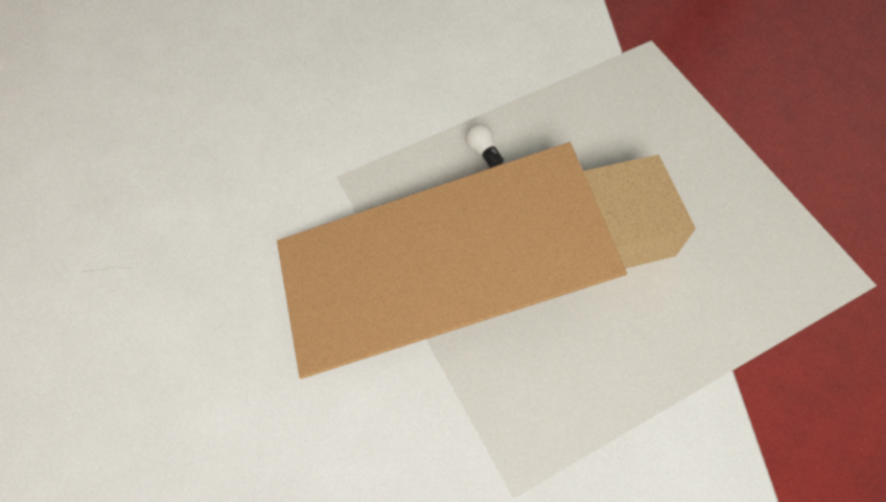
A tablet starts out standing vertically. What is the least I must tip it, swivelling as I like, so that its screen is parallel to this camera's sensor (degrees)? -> 63 degrees.
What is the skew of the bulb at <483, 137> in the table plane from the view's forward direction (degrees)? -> 28 degrees.
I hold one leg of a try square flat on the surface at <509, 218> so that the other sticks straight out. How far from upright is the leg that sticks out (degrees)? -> 12 degrees.
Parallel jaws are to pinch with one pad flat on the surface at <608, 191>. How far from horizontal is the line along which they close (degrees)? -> 90 degrees.
